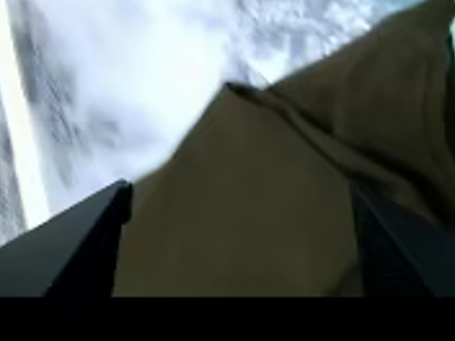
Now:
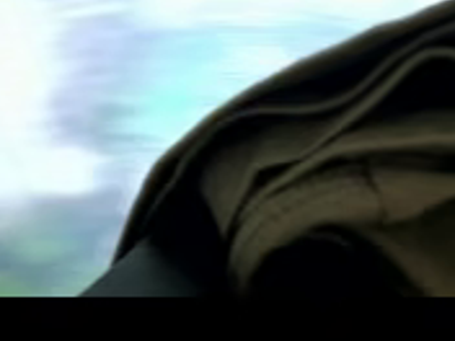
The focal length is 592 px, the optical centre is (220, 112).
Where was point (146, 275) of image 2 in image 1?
on the gripper
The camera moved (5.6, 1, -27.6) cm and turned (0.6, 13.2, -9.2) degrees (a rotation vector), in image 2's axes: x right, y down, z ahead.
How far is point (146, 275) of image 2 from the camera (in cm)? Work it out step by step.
In image 1: it moves with the camera, so can't triangulate
Depth by eye ≈ 11.0 cm
